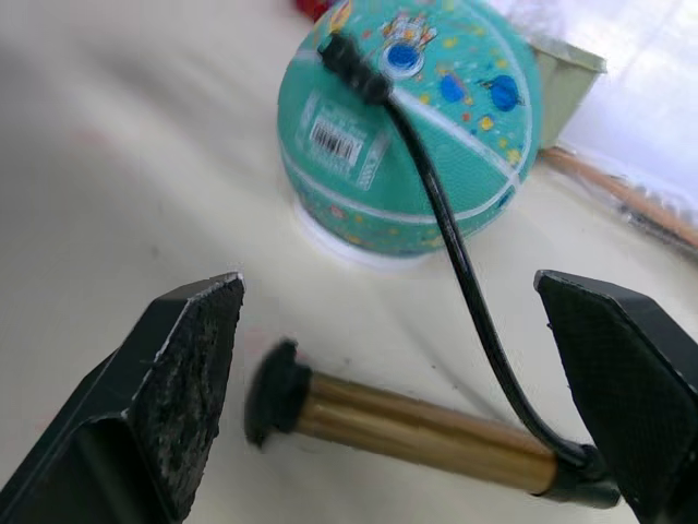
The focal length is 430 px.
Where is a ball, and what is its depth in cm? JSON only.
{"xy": [461, 70], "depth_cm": 22.0}
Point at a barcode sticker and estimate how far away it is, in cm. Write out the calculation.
Pixel: (328, 137)
Opposite edges: (312, 128), (358, 155)
Size in pixels = √((358 - 312)² + (155 - 128)²) = 53 px
Real size ≈ 3.0 cm
Distance = focal length × real size / size in pixels = 430 × 3.0 / 53 = 24.3 cm
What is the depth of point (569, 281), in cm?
8.9
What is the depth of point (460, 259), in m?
0.175
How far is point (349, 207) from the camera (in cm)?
25.1
